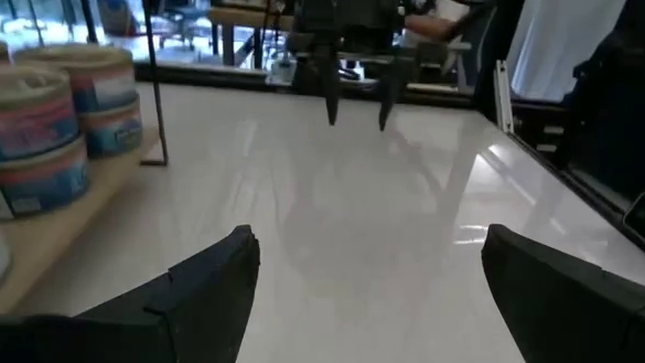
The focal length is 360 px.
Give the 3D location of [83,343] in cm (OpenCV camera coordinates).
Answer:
(-2.9, 1.9, 4.4)

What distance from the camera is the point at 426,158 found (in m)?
0.423

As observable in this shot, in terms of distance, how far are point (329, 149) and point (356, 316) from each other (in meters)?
0.227

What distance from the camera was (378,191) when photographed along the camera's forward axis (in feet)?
1.167

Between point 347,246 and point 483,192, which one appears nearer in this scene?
point 347,246

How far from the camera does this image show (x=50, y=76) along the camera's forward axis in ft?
0.888

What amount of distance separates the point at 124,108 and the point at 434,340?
1.076 feet

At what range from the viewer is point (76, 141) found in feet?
0.924

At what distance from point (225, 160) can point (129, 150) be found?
9.4cm

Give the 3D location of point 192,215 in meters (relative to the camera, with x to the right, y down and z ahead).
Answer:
(-0.108, 0.028, 0.301)

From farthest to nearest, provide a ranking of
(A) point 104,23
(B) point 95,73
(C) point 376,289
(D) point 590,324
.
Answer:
(A) point 104,23 → (B) point 95,73 → (C) point 376,289 → (D) point 590,324

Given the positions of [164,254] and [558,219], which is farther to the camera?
[558,219]

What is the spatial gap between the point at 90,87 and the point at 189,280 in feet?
1.015

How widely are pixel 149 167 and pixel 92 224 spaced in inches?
3.45

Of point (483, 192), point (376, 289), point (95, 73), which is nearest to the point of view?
point (376, 289)

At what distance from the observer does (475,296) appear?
25.3cm

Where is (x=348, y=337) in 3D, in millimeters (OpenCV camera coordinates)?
(16, 96, 219)

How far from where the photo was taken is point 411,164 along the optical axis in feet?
1.334

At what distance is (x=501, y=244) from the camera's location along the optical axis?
0.302 ft

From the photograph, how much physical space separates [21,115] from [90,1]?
3197 mm

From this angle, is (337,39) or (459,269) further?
(337,39)

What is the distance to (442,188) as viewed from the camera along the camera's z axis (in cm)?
37.1

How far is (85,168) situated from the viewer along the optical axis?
0.298 m
